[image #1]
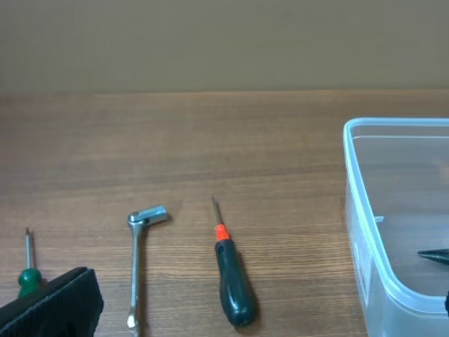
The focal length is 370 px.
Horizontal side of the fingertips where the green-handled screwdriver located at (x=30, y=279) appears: left
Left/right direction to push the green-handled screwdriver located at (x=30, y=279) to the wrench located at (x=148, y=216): right.
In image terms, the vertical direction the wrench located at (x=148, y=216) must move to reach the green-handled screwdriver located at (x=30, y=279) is down.
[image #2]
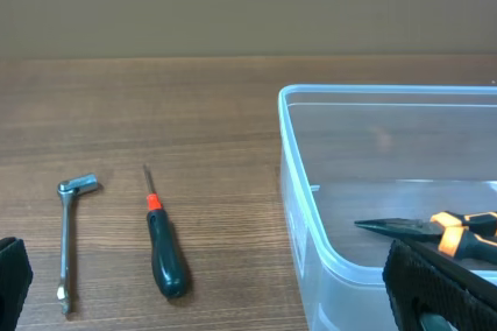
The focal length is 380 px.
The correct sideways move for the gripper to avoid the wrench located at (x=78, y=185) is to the right.
